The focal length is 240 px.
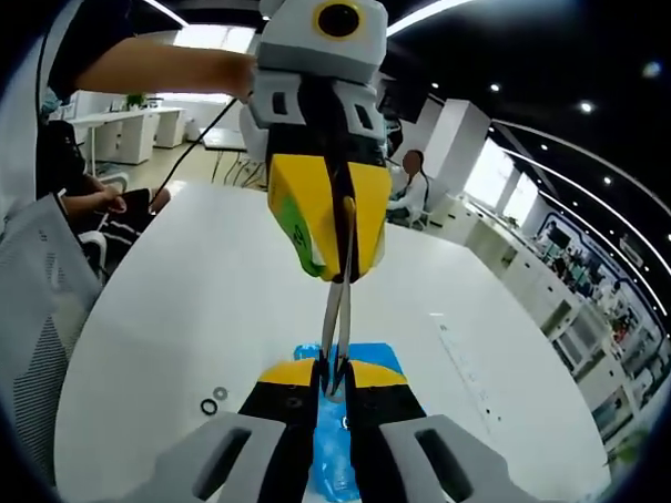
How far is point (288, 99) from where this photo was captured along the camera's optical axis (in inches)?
4.02

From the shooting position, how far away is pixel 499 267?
9.360 ft

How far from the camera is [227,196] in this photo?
1.885 feet

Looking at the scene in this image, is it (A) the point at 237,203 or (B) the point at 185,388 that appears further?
(A) the point at 237,203

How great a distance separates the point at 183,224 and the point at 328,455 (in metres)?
0.465

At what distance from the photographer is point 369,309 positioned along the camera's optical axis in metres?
0.402

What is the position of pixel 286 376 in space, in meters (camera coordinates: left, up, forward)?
(0.020, -0.050, 0.084)

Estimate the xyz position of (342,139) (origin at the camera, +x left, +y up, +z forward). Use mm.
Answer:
(-3, 54, 103)

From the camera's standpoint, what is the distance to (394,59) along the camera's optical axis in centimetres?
293.5

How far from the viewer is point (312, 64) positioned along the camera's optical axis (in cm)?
10.7

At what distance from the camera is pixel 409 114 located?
149.7 cm

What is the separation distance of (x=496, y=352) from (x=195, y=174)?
10.355ft

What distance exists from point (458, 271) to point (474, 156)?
4082 millimetres

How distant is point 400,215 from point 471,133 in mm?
2812

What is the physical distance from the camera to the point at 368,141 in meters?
0.108

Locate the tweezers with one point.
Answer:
[335,306]

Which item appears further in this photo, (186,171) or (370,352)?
(186,171)
